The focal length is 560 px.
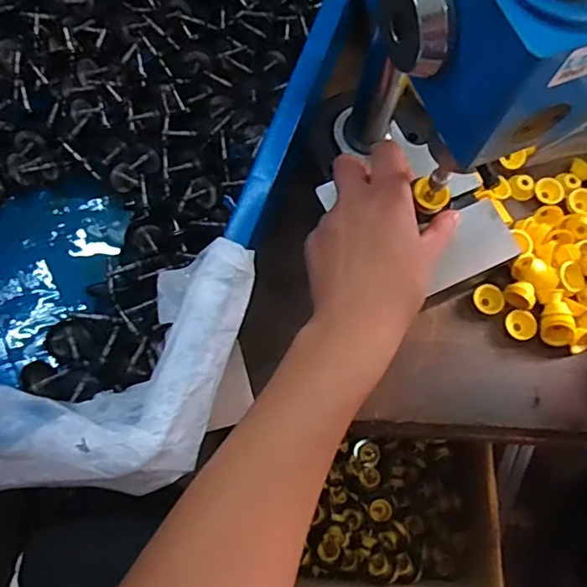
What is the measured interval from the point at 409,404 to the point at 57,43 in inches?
16.47

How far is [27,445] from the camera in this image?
0.281 meters

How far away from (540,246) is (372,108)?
17.9 cm

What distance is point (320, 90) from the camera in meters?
0.442

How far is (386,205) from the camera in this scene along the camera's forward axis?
328 mm

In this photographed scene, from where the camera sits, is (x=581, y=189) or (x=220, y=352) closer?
(x=220, y=352)

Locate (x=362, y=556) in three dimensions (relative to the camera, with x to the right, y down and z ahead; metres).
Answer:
(0.079, 0.300, 0.638)

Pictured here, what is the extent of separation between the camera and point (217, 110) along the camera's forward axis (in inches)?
18.30

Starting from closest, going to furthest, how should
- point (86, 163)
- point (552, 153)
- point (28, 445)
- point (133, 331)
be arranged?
point (28, 445) < point (133, 331) < point (86, 163) < point (552, 153)

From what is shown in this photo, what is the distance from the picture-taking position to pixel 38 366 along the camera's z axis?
1.268 feet

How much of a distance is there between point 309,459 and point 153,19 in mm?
407

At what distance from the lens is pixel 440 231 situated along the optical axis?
36.6cm

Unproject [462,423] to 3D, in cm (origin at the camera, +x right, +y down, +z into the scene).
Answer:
(13.0, 10.1, 43.0)

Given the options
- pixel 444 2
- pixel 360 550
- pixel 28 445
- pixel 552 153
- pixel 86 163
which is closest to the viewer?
pixel 444 2

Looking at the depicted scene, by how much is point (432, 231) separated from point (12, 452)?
0.276 metres

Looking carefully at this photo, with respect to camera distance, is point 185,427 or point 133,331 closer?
point 185,427

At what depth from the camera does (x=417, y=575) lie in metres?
0.631

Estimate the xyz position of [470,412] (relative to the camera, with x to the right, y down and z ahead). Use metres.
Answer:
(0.137, 0.093, 0.432)

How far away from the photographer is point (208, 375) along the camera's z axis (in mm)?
306

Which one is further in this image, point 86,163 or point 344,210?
point 86,163

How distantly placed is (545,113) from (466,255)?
0.567ft

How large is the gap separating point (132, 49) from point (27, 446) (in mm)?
345

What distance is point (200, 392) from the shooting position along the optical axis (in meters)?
0.307
